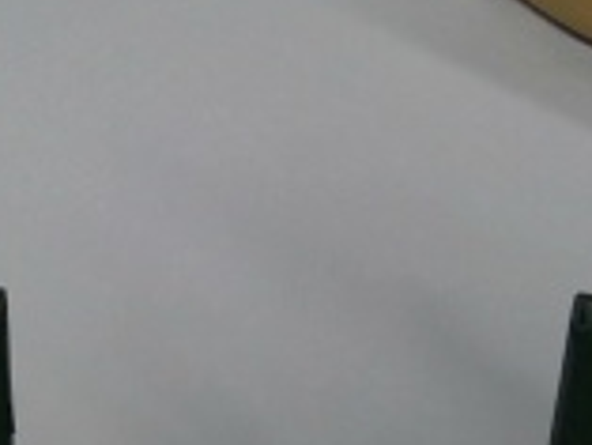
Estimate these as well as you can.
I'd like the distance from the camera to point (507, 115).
21.3 centimeters
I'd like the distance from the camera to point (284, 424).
16.4 centimeters
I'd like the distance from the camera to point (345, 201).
19.9 centimeters
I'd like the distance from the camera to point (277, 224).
19.6 centimeters
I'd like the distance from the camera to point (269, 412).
16.6 centimeters
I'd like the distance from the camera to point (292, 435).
16.2 centimeters
